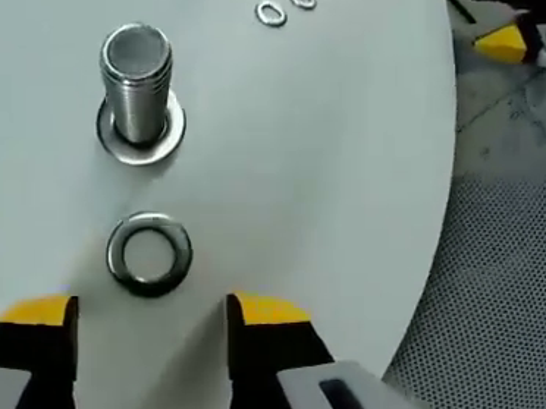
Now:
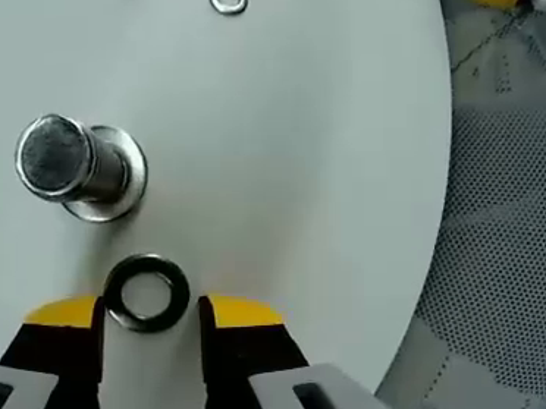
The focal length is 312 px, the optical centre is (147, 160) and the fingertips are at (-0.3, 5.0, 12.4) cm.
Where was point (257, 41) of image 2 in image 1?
[291, 53]
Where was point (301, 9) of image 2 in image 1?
[332, 35]
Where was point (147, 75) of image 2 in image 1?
[193, 59]
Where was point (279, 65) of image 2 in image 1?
[307, 75]
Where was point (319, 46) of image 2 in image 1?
[343, 68]
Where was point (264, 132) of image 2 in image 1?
[288, 129]
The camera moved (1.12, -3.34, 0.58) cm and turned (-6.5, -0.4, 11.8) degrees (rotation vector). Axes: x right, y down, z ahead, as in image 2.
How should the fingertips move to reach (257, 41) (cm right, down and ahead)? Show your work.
Match in image 1: (291, 53)
Lens distortion: too large to triangulate
Depth ≈ 13.6 cm
Right of the camera ≈ 5.3 cm
Down from the camera ≈ -5.8 cm
From the fingertips = (right, down, depth) - fingertips = (5.3, -5.8, 13.6) - (-0.3, 5.0, 12.4) = (5.6, -10.8, 1.2) cm
Between the fingers? no
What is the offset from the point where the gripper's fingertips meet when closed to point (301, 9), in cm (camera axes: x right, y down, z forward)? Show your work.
Match in image 1: (332, 35)
Lens distortion: too large to triangulate
Depth ≈ 13.7 cm
Right of the camera ≈ 8.2 cm
Down from the camera ≈ -8.1 cm
From the fingertips = (right, down, depth) - fingertips = (8.2, -8.1, 13.7) - (-0.3, 5.0, 12.4) = (8.5, -13.1, 1.3) cm
Between the fingers? no
